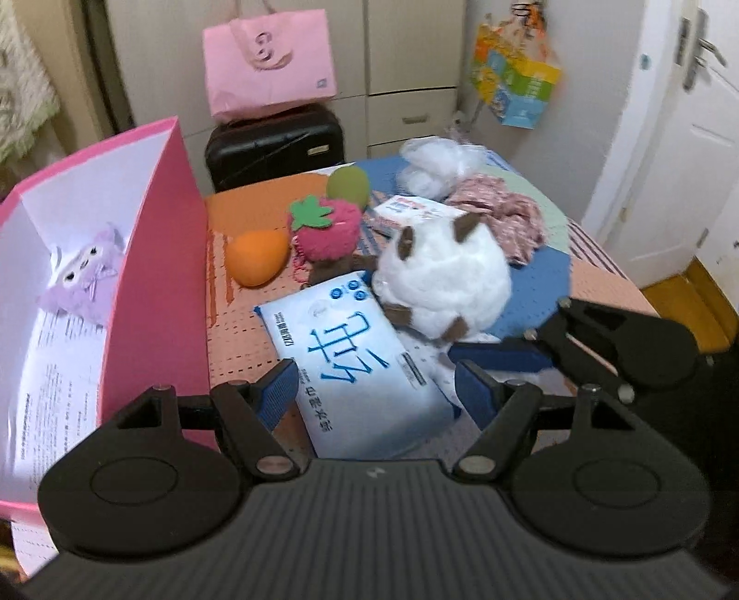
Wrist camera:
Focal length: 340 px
Please report the distance between the lens and the point at (x=297, y=415). Roughly is fine.
Depth: 7 inches.

Please report the distance between the lens and the point at (x=343, y=267). Roughly is fine.
Depth: 10 inches.

Please report the distance between the lens and the point at (x=158, y=198). Roughly is fine.
Depth: 7 inches.

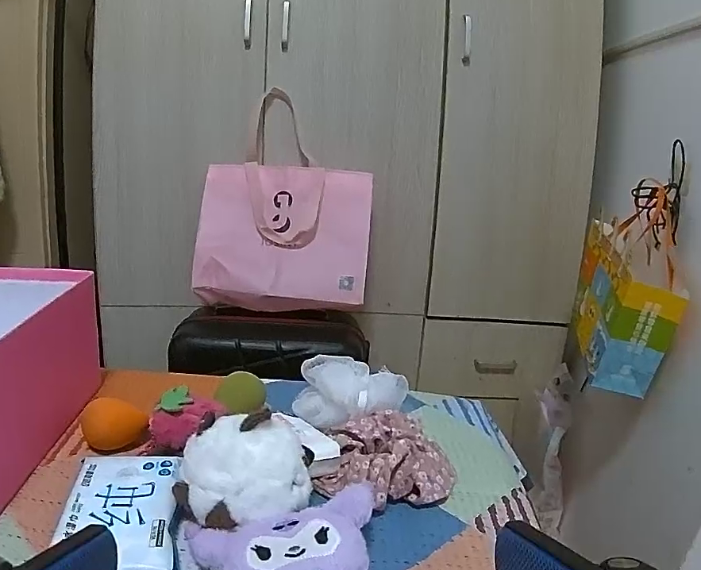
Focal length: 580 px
Please report the distance between the lens and the point at (x=242, y=178). Roughly is fine.
Depth: 43 inches.

Please report the distance between the lens and the point at (x=321, y=177). Roughly is fine.
Depth: 43 inches.

Please report the distance between the lens and the point at (x=174, y=286). Roughly is fine.
Depth: 47 inches.

